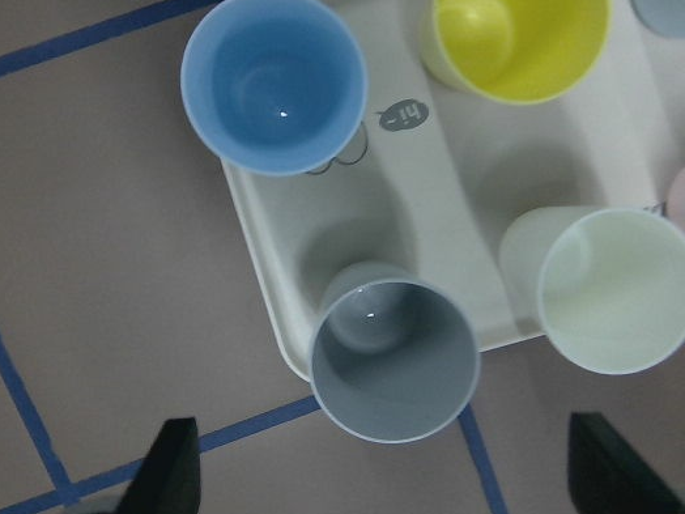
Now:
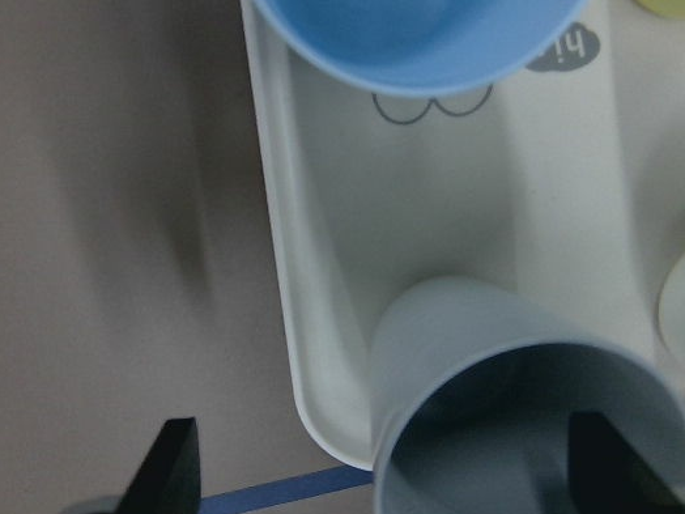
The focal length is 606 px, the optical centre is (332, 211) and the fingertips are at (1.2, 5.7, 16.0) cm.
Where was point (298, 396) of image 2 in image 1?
[281, 347]
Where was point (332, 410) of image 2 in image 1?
[303, 353]
